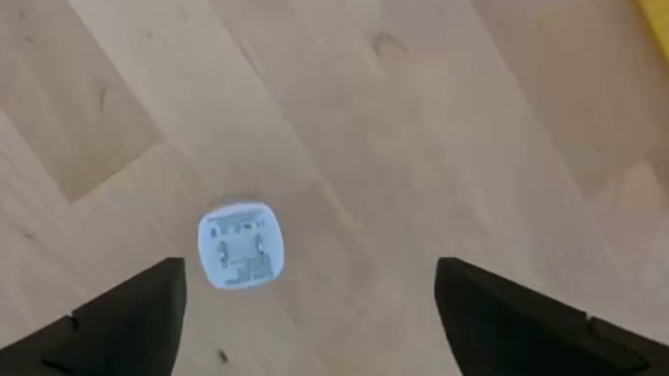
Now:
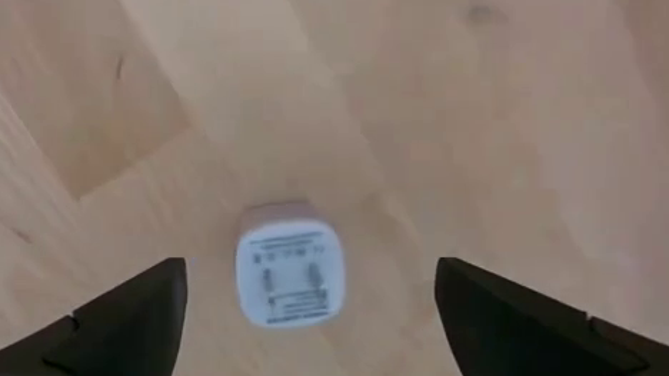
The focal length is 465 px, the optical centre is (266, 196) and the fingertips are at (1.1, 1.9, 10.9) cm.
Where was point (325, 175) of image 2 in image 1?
[271, 172]
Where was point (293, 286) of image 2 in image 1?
[244, 254]
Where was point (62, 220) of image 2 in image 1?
[61, 222]
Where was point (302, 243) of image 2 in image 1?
[248, 219]
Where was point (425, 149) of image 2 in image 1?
[350, 147]
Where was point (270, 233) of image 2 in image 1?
[223, 212]
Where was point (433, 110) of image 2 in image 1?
[353, 118]
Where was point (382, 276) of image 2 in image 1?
[323, 252]
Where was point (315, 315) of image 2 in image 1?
[263, 276]
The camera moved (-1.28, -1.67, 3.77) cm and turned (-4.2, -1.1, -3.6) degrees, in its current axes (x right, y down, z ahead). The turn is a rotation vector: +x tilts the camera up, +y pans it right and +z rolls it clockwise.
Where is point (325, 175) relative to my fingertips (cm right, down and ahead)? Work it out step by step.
In image 1: (271, 172)
Lens distortion: small
Without the rotation = (271, 172) rotated by (4.2, 1.1, 3.6) degrees = (283, 138)
Shift in x = 283 - 325 = -42 px
Pixels from centre = 283 - 266 = 17 px
Depth = (focal length * move right - pixels from centre * move ahead) / shift = (465 * (-1.28) - 17 * 3.77) / (-42) = (-595.2 - 64.09) / (-42) = -659.29 / (-42) = 15.7 cm
Right of the camera = (x - centre x) * depth / focal length = (325 - 266) * 15.7 / 465 = 2.0 cm
Down from the camera = (y - centre y) * depth / focal length = (175 - 196) * 15.7 / 465 = -0.7 cm
From the fingertips = (right, down, depth) - fingertips = (2.0, -0.7, 15.7) - (1.1, 1.9, 10.9) = (0.9, -2.6, 4.8) cm
Between the fingers? no
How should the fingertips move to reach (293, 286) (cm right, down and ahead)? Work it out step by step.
In image 1: (244, 254)
Lens distortion: small
Without the rotation = (244, 254) rotated by (4.2, 1.1, 3.6) degrees = (251, 218)
Shift in y = 218 - 286 = -68 px
Pixels from centre = 218 - 196 = 22 px
Depth = (focal length * move down - pixels from centre * move ahead) / shift = (465 * (-1.67) - 22 * 3.77) / (-68) = (-776.55 - 82.94) / (-68) = -859.49 / (-68) = 12.6 cm
Right of the camera = (x - centre x) * depth / focal length = (293 - 266) * 12.6 / 465 = 0.7 cm
Down from the camera = (y - centre y) * depth / focal length = (286 - 196) * 12.6 / 465 = 2.4 cm
From the fingertips = (right, down, depth) - fingertips = (0.7, 2.4, 12.6) - (1.1, 1.9, 10.9) = (-0.4, 0.5, 1.7) cm
Between the fingers? maybe
